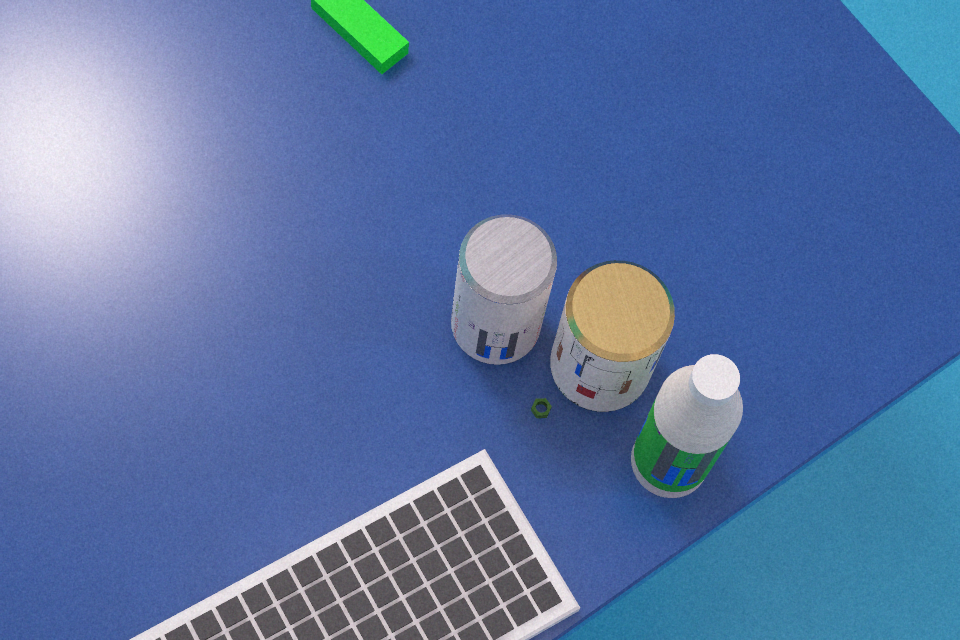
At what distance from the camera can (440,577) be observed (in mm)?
1142

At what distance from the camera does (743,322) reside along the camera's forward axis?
1.24 metres

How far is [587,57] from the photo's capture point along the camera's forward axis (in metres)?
1.32

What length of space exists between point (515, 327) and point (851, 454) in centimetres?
92.3

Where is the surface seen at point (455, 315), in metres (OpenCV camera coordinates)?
(-0.017, -0.003, 1.188)

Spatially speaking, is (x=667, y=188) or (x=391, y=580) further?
(x=667, y=188)

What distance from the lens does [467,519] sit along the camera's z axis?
115.5 cm

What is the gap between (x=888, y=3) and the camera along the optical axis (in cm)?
220.5

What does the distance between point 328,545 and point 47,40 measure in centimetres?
46.3

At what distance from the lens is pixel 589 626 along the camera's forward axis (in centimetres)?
186.5

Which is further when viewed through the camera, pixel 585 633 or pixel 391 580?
pixel 585 633

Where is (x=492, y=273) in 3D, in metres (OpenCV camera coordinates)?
(0.008, -0.031, 1.112)

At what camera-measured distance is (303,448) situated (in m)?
1.19

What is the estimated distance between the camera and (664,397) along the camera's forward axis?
1.08 m

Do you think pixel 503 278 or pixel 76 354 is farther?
pixel 76 354

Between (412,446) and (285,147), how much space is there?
257 millimetres

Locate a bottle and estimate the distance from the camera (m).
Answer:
[688,427], 1.069 m

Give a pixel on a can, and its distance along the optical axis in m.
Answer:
[611, 335], 1.114 m

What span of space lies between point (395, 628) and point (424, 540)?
0.06m
